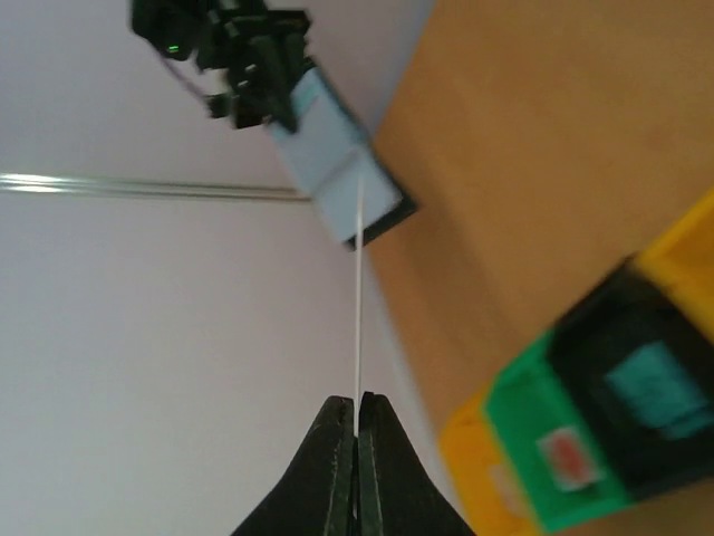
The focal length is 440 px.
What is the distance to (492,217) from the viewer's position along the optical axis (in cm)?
59.8

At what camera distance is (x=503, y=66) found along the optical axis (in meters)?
0.572

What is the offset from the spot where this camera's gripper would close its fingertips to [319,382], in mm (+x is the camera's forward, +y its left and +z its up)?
(697, 62, -180)

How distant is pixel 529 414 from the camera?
538 millimetres

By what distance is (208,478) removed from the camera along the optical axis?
63.8cm

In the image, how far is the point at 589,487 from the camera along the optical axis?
1.419ft

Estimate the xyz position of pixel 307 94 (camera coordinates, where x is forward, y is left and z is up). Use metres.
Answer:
(0.363, 0.038, 0.142)

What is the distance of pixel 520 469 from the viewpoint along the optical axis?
1.608ft

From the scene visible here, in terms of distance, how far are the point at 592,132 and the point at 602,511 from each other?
0.380m

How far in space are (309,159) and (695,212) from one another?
0.308 m

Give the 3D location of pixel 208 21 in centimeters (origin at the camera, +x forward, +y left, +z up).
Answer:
(35.5, 11.9, 19.9)

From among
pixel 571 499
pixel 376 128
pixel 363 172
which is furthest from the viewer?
pixel 376 128

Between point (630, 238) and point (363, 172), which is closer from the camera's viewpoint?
point (363, 172)

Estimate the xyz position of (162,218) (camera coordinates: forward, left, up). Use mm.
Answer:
(893, 392, 95)

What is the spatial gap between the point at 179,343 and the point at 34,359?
206 millimetres

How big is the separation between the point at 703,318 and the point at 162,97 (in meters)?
0.826

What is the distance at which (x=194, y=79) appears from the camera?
76.1cm

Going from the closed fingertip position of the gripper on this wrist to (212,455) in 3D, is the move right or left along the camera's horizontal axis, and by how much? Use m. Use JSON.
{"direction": "left", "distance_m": 0.214}

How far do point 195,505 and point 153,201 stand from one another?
0.592 metres

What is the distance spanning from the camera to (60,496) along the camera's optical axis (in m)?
0.567

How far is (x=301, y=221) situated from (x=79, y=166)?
1.506 feet

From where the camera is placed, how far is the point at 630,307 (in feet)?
1.391

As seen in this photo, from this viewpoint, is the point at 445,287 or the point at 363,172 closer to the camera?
the point at 363,172

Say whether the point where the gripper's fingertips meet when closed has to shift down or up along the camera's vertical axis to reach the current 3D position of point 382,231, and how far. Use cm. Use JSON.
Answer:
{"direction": "up", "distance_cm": 6.3}

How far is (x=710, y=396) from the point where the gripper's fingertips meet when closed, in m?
0.408

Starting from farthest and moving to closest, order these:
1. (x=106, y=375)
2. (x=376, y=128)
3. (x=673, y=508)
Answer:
(x=376, y=128) → (x=106, y=375) → (x=673, y=508)

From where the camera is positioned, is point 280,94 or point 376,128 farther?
point 376,128
